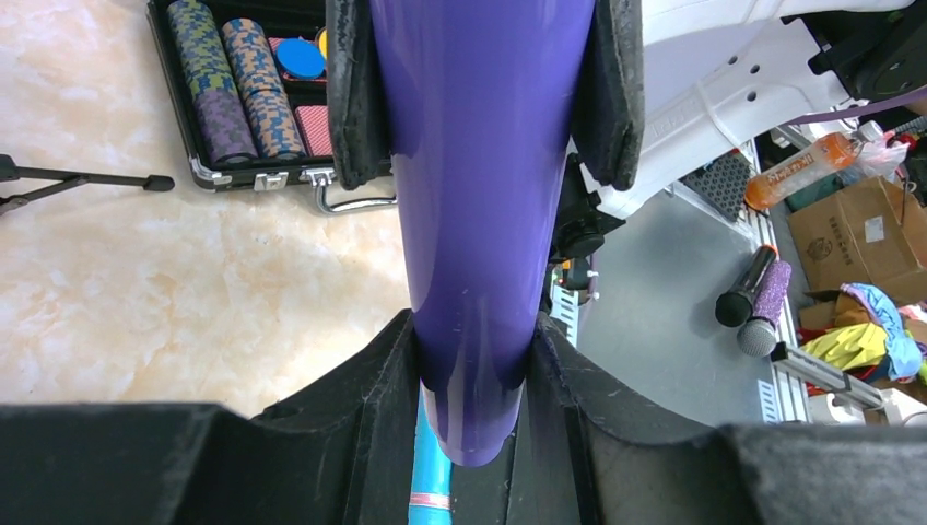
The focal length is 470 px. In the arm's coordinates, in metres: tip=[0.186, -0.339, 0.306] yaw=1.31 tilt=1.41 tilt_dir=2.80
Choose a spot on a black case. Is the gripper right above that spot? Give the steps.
Black case: pixel (307, 170)
Where the gripper would land: (308, 448)
Gap right in the picture: about -0.049 m
Gap up in the picture: about 0.234 m
Picture right, in the arm's axes = (cos(yaw), sin(yaw)) = (cos(1.31), sin(1.31)) = (0.258, 0.966)
Picture up, in the arm's axes = (-sin(yaw), cos(yaw)) = (-0.966, 0.258)
Move = gap right * picture right + gap up * picture up = -0.049 * (0.258, 0.966) + 0.234 * (-0.966, 0.258) = (-0.239, 0.013) m
Goal = tip + move = (0.186, -0.339) + (-0.239, 0.013) = (-0.053, -0.326) m
Distance to move = sqrt((-0.239)^2 + 0.013^2) = 0.239 m
Lined up (within 0.02 m)? 0.239 >= 0.02, so no
